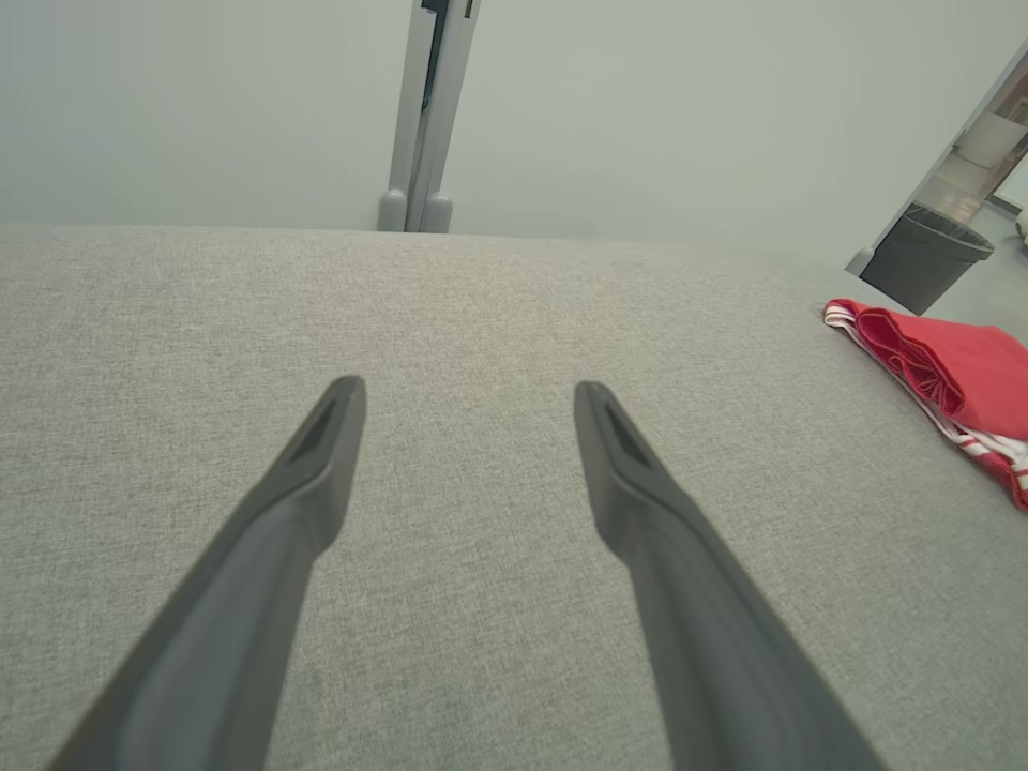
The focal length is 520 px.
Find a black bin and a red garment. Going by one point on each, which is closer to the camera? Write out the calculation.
Black bin: at (932, 247), depth ≈ 107.9 cm
Red garment: at (998, 413), depth ≈ 36.1 cm
Compare the depths: 36.1 < 107.9
Closer to the camera: red garment
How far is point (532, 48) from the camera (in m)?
0.68
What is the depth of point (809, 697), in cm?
5.2
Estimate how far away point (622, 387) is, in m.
0.30
